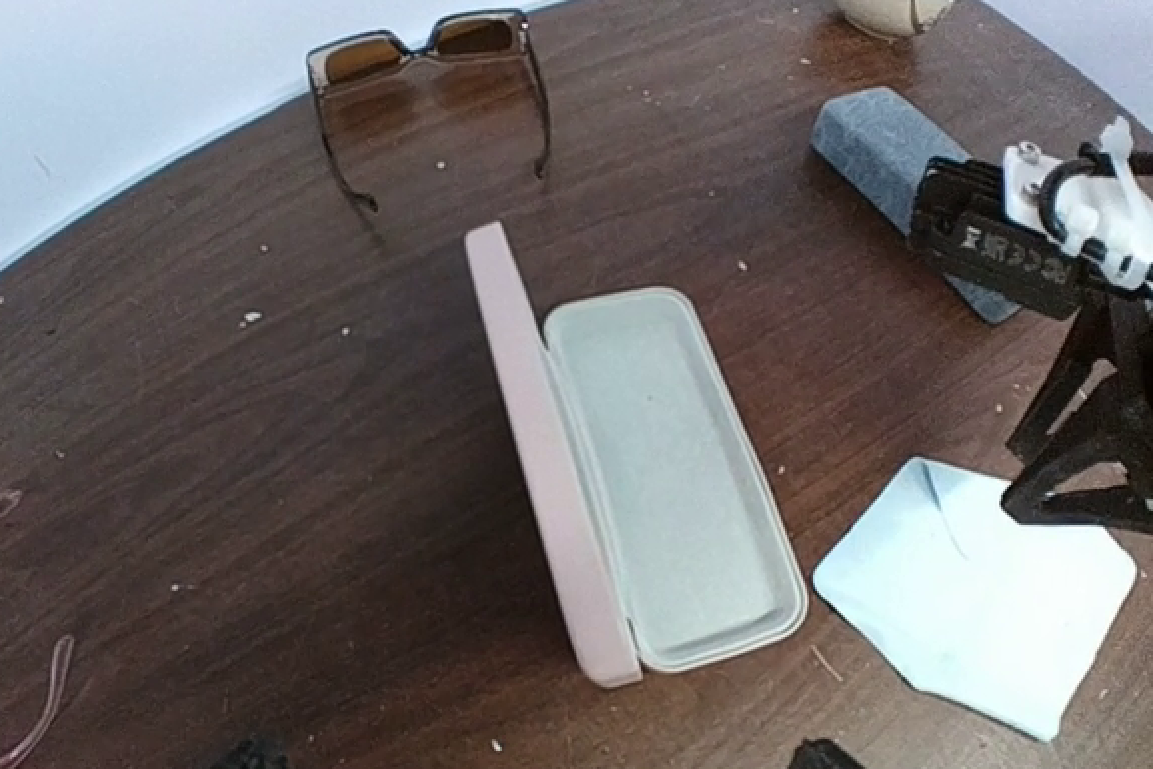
The pink lid @ column 596, row 620 is roughly 14mm across.
Weighing the light-blue cloth @ column 990, row 610 against the pink lid @ column 596, row 620 for camera distance, the nearer is the pink lid.
Measured point to point, the light-blue cloth @ column 990, row 610 and the pink lid @ column 596, row 620 are 195mm apart.
